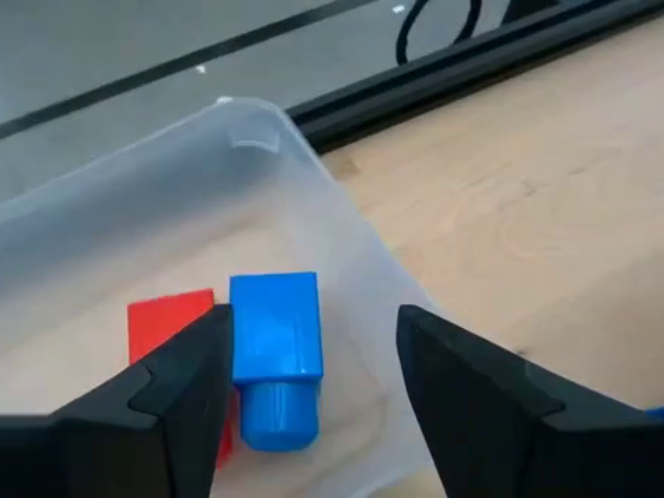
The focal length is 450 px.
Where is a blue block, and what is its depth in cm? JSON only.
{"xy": [275, 339], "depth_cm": 14.9}
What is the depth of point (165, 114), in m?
1.453
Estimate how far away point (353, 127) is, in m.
0.219
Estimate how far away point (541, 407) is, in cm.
6.0
